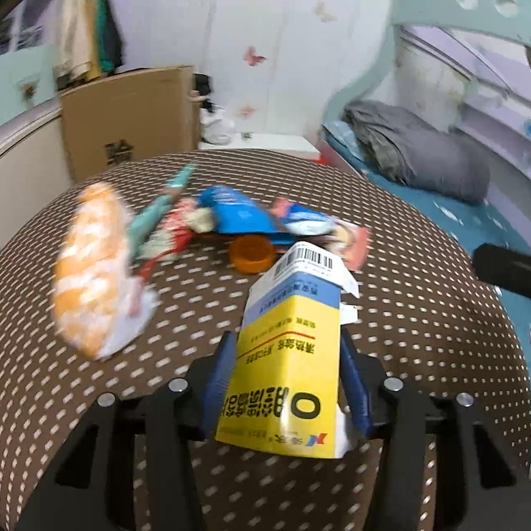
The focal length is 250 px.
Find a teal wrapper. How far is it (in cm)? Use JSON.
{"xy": [159, 204], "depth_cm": 18.2}
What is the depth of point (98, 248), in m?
0.126
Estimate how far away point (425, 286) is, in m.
0.198
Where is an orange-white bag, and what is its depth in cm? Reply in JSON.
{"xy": [90, 270], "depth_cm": 11.7}
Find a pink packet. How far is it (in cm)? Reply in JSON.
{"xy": [346, 241], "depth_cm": 19.1}
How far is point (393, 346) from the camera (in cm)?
15.3
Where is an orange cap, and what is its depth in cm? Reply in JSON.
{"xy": [251, 253], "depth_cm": 17.4}
